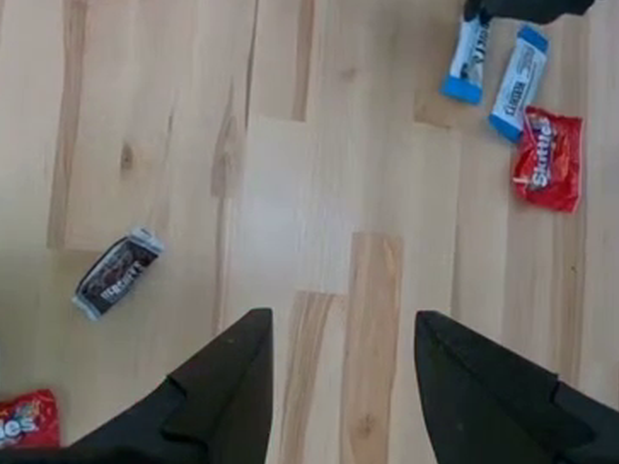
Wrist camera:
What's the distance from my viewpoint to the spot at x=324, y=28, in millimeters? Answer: 429 millimeters
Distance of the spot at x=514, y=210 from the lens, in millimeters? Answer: 461 millimeters
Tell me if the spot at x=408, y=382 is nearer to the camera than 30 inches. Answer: Yes
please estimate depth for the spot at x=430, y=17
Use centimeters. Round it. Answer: 45 centimeters
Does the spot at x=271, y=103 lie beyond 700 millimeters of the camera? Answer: No
